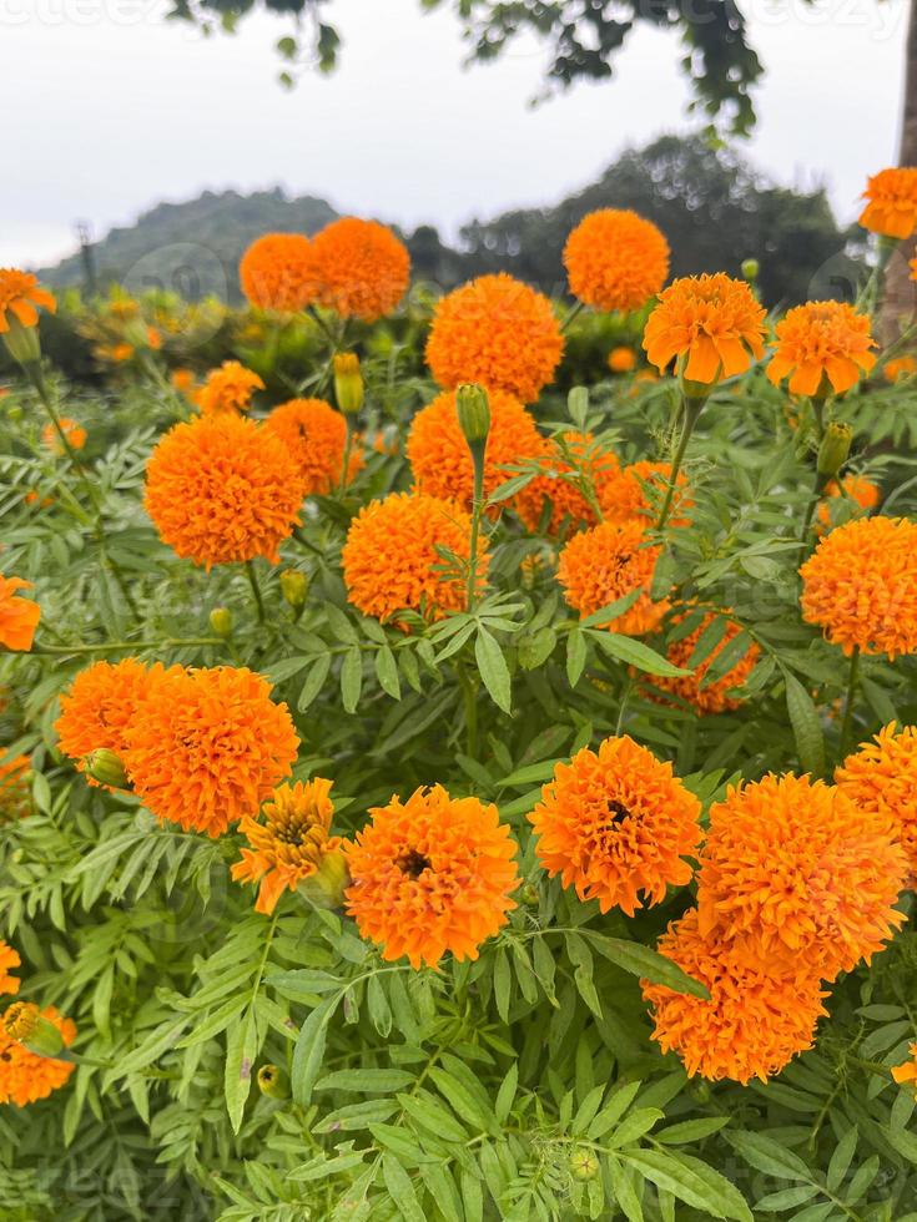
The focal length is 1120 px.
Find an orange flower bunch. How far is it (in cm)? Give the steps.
Position in the image: (616, 826)
Endpoints: (564, 763), (665, 892)
Size in the image = sqrt((665 - 564)**2 + (892 - 763)**2) = 164 px
Physical size ~ 6.7 cm
Depth = focal length * physical size / size in the image = 1120 * 6.7 / 164 = 45.8 cm
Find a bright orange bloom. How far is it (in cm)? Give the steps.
Position in the image: (800, 874)
Endpoints: (708, 834), (902, 919)
Size in the image = sqrt((902 - 708)**2 + (919 - 834)**2) = 212 px
Physical size ~ 8.6 cm
Depth = focal length * physical size / size in the image = 1120 * 8.6 / 212 = 45.4 cm
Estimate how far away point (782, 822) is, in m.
0.457
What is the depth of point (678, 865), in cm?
45.7
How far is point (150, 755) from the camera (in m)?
0.494
